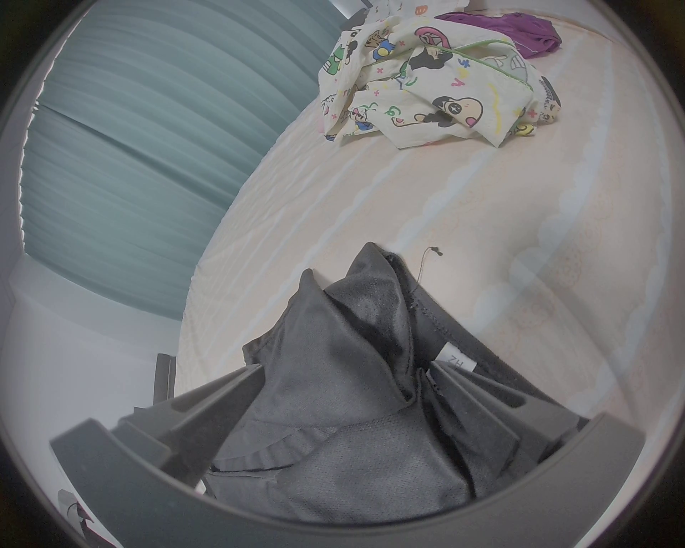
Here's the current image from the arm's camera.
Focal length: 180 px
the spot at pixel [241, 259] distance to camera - 38.4 centimetres
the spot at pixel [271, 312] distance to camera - 22.1 centimetres
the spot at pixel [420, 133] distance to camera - 13.7 centimetres
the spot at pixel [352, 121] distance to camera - 21.2 centimetres
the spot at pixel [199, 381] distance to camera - 35.6 centimetres
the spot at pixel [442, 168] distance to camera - 13.1 centimetres
